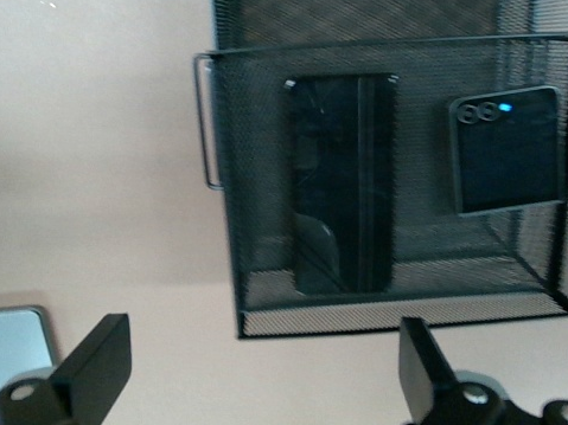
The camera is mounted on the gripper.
**Seen from the camera, would moving rightward make the gripper's sideways miss of the long black slab phone at [344, 182] worse?**
No

**From the camera's view, the squarish black phone at [508, 149] is not on which side of the long black slab phone at [344, 182]: left or right?**
Left

